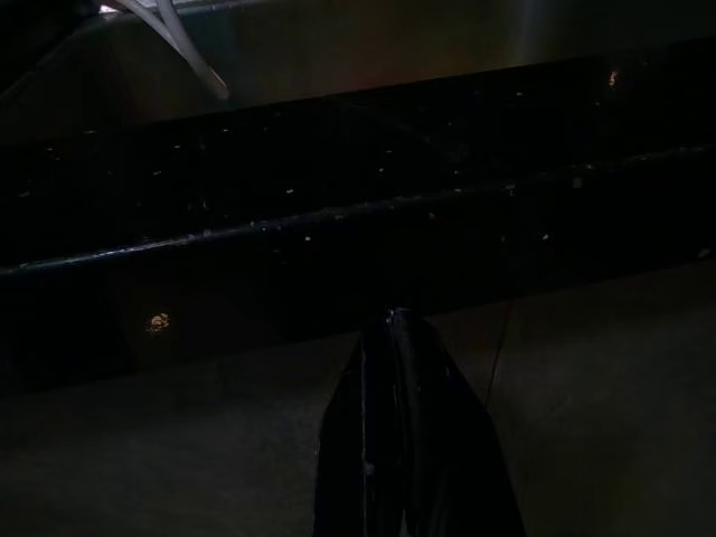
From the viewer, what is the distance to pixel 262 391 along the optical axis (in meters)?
0.183

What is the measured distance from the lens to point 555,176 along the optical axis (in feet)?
0.360

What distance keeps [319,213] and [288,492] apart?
210 millimetres

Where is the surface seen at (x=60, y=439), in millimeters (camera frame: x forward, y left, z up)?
(183, 121, -73)

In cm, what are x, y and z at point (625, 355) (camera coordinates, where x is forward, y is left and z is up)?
(20.8, -12.3, -4.4)

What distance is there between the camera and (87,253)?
3.95 inches

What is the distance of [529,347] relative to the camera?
19.7 centimetres

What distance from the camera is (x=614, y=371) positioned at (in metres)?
0.211

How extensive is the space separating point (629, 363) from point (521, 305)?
73mm

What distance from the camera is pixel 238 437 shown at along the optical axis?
20.6 centimetres

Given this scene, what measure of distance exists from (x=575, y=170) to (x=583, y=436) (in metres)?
0.193

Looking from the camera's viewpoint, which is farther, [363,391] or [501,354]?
[501,354]

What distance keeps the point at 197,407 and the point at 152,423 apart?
21 mm

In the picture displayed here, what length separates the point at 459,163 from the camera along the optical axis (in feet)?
0.382

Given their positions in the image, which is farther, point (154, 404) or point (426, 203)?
point (154, 404)

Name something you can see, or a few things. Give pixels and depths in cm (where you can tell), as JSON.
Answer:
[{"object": "white hose", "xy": [180, 38]}, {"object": "table", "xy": [337, 214], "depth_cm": 10.6}]

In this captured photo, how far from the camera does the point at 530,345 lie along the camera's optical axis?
198 mm
